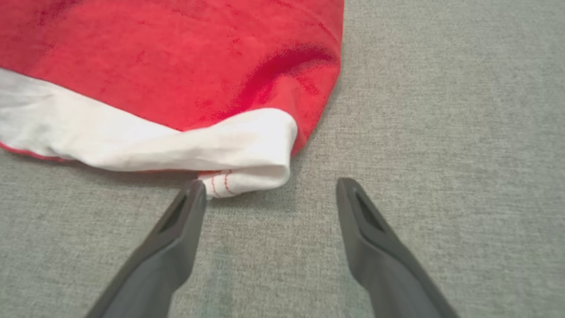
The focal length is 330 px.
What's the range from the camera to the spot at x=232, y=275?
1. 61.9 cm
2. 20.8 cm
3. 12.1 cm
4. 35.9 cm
3
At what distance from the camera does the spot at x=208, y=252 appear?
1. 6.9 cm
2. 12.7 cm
2
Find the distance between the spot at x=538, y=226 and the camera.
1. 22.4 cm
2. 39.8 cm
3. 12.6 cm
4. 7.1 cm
3
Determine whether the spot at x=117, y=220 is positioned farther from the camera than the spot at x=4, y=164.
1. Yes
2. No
2
